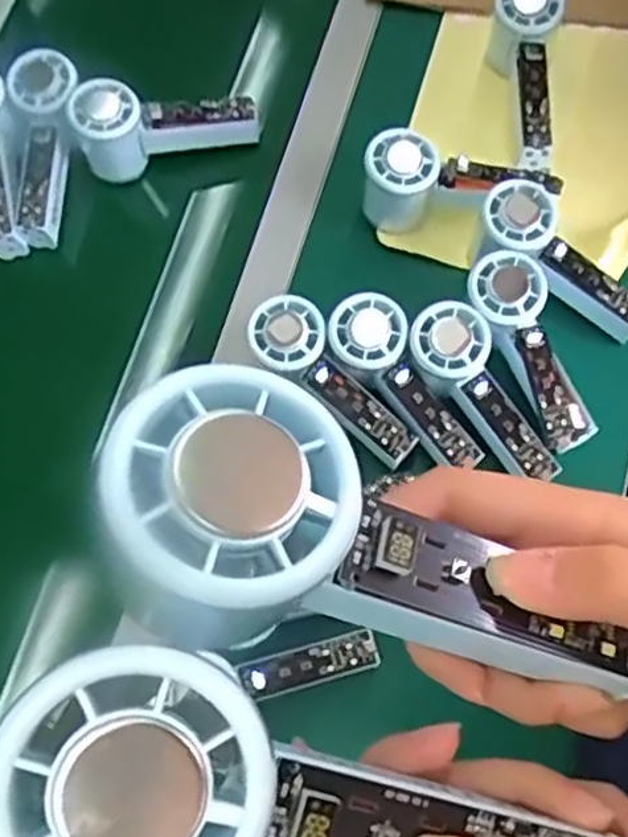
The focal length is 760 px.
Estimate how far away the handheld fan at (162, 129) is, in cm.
64.5
